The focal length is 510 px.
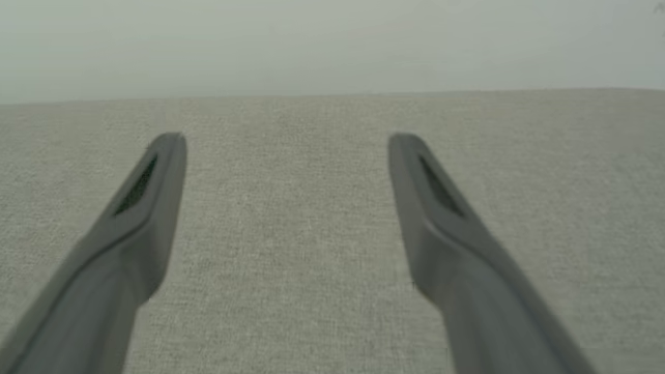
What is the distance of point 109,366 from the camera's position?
7.1cm

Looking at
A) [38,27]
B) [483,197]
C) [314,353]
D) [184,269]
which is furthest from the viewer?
[38,27]

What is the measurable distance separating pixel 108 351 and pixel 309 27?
1.915ft

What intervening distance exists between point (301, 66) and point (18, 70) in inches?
15.82

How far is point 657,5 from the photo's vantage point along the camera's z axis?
59.1 centimetres

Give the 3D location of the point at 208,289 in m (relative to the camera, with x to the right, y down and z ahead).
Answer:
(-0.067, 0.055, 0.278)

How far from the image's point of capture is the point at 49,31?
61.6 centimetres

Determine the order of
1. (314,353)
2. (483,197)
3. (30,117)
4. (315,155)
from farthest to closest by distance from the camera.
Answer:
(30,117) → (315,155) → (483,197) → (314,353)

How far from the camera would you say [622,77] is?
643mm

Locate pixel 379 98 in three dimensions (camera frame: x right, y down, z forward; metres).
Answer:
(0.043, -0.082, 0.464)

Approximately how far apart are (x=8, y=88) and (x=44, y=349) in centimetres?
75.7

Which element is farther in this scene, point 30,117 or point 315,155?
point 30,117

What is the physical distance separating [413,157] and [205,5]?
0.569m

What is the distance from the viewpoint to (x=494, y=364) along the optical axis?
0.223 feet

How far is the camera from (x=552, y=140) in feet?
1.302

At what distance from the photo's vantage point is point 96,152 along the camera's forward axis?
1.290ft

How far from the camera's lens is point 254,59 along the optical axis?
2.091 ft

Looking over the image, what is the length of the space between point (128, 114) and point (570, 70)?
52.5 cm

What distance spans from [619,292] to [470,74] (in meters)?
0.416

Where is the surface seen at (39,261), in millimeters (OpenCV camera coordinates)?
(-177, 46, 296)

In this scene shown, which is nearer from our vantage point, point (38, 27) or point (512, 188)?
point (512, 188)

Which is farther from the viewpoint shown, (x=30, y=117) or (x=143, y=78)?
(x=143, y=78)

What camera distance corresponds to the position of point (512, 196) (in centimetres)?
34.0
